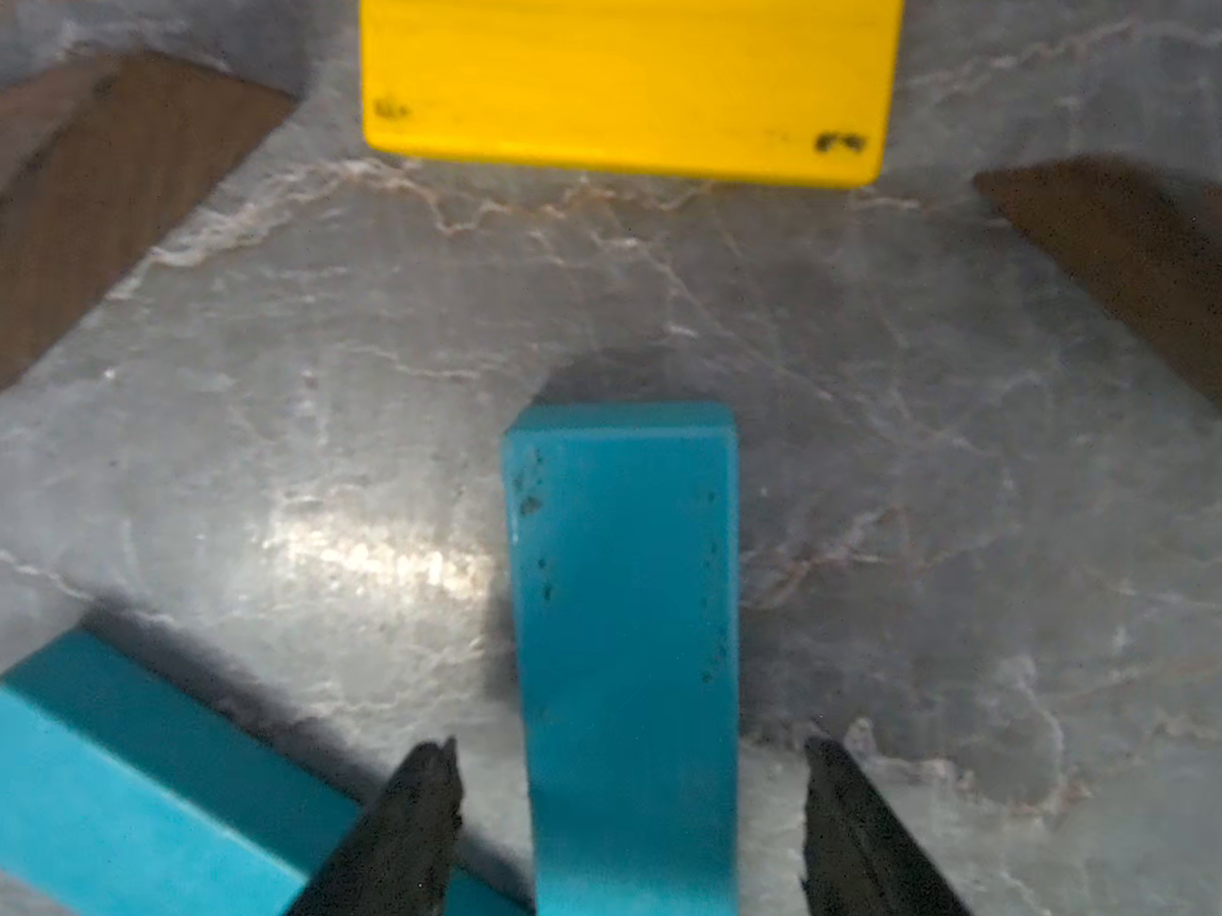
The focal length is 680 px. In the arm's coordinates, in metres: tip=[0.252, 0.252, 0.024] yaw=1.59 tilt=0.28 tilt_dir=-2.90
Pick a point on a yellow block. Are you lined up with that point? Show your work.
Yellow block: pixel (632, 18)
Where the gripper would land: (619, 794)
Offset right in the picture: about 0.001 m
Offset up in the picture: about 0.093 m
Picture right, in the arm's axes = (cos(yaw), sin(yaw)) = (cos(1.59), sin(1.59)) = (-0.019, 1.000)
Picture up, in the arm's axes = (-sin(yaw), cos(yaw)) = (-1.000, -0.019)
Move = offset right * picture right + offset up * picture up = 0.001 * (-0.019, 1.000) + 0.093 * (-1.000, -0.019) = (-0.093, -0.001) m
New position = tip + move = (0.252, 0.252) + (-0.093, -0.001) = (0.159, 0.251) m
Distance to move = sqrt((-0.093)^2 + (-0.001)^2) = 0.093 m
Lined up (within 0.02 m)? 0.093 >= 0.02, so no
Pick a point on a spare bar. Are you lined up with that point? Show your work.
Spare bar: pixel (146, 778)
Where the gripper would land: (619, 794)
Offset right in the picture: about -0.069 m
Offset up in the picture: about -0.001 m
Picture right, in the arm's axes = (cos(yaw), sin(yaw)) = (cos(1.59), sin(1.59)) = (-0.019, 1.000)
Picture up, in the arm's axes = (-sin(yaw), cos(yaw)) = (-1.000, -0.019)
Move = offset right * picture right + offset up * picture up = -0.069 * (-0.019, 1.000) + (-0.001) * (-1.000, -0.019) = (0.002, -0.069) m
New position = tip + move = (0.252, 0.252) + (0.002, -0.069) = (0.254, 0.183) m
Distance to move = sqrt(0.002^2 + (-0.069)^2) = 0.069 m
Lined up (within 0.02 m)? 0.069 >= 0.02, so no
